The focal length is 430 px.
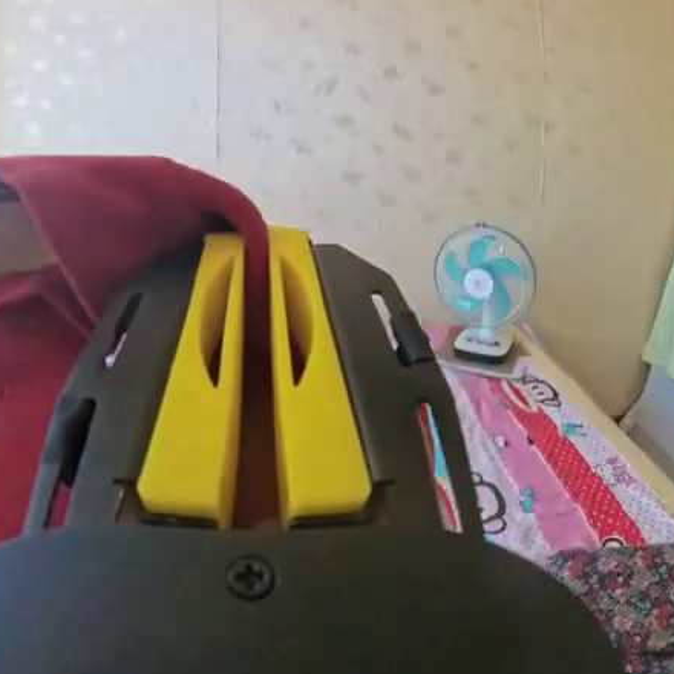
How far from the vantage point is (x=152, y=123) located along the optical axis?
166.3 cm

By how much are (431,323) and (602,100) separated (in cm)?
137.4

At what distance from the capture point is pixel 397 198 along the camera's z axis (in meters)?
1.855

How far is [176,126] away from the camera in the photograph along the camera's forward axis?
5.508 feet

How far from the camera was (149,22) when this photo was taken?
1469mm

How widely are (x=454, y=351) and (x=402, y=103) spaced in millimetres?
1095

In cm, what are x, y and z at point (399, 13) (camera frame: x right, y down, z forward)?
(33.6, -137.4, 152.5)

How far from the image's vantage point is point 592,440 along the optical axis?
4.075ft

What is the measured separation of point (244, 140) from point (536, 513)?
1.749 m

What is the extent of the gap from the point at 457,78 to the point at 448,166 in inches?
15.59

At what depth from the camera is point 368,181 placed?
182.3cm

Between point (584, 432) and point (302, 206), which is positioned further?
point (302, 206)

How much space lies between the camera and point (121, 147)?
1.687m

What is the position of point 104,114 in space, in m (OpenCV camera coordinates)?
(-1.079, -1.024, 1.618)

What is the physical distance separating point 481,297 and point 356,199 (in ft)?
2.262

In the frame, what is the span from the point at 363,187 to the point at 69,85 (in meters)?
1.526

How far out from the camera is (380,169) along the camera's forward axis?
180.4 centimetres

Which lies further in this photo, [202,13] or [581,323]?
[581,323]

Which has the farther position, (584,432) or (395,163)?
(395,163)

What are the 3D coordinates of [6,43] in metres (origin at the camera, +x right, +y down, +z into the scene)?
(-1.656, -1.438, 1.383)

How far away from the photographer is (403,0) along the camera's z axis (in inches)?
59.16
